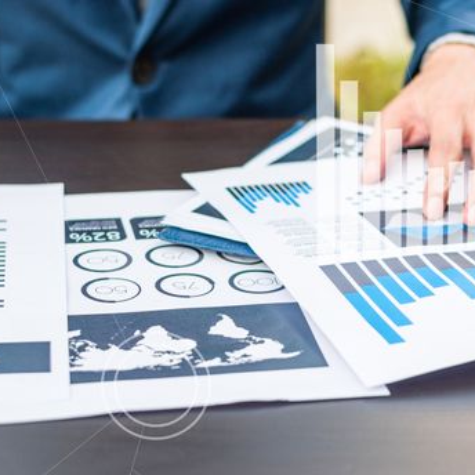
What distance is the paper document located at column 275, row 155 from the camera at? Answer in a sentence.

The camera sees the paper document located at column 275, row 155 at a depth of 1073 millimeters.

which one closer to camera, pixel column 216, row 374 or pixel column 263, row 268? Answer in a sentence.

In the depth comparison of pixel column 216, row 374 and pixel column 263, row 268, the closer one is pixel column 216, row 374.

Tell me how far into the scene the white paper sheet located at column 438, row 279 sits, measured from the camera. Answer in a sentence.

The white paper sheet located at column 438, row 279 lies at roughly 820 millimeters from the camera.

Does pixel column 303, row 355 lie beyond 400 millimeters of the camera?

yes

Quick one: depth of pixel column 234, row 287? Answer in a sentence.

The camera sees pixel column 234, row 287 at a depth of 819 millimeters.

Distance, the paper document located at column 275, row 155 to pixel column 263, row 268? Answer in a sentence.

Measured point to point, the paper document located at column 275, row 155 and pixel column 263, row 268 are 241 millimeters apart.

